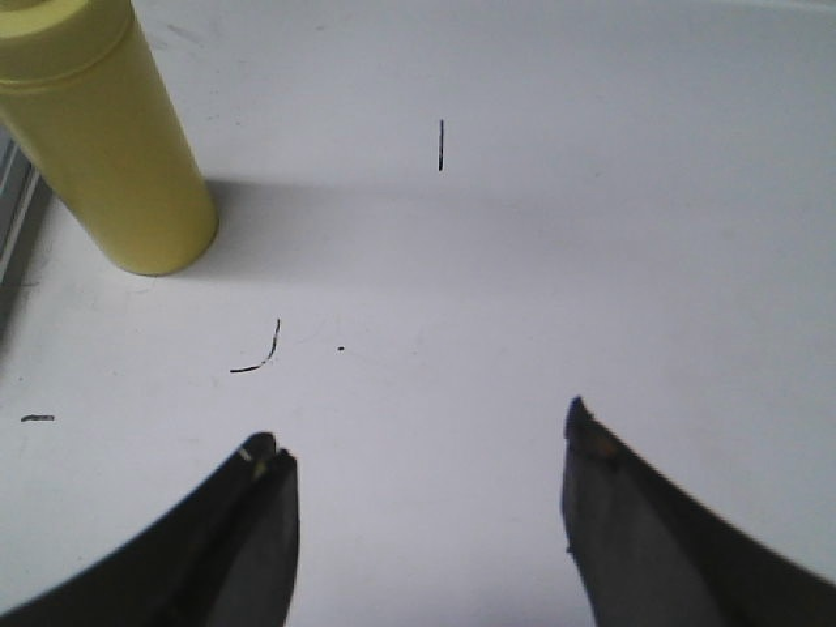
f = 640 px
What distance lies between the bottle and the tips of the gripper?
0.204 m

